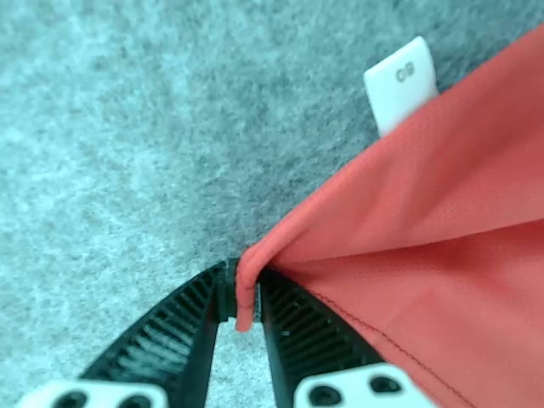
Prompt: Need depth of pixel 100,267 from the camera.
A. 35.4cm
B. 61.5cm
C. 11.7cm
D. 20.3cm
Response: C.

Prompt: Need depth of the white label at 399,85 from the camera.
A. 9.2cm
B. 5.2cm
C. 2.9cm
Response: A.

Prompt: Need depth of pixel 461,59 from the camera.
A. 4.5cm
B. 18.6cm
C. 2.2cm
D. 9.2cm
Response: D.

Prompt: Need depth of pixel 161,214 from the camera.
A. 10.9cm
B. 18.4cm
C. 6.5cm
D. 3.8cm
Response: A.

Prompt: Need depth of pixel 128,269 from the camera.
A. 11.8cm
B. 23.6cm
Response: A.

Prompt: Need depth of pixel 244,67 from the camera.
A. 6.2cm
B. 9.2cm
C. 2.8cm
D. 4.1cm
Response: B.

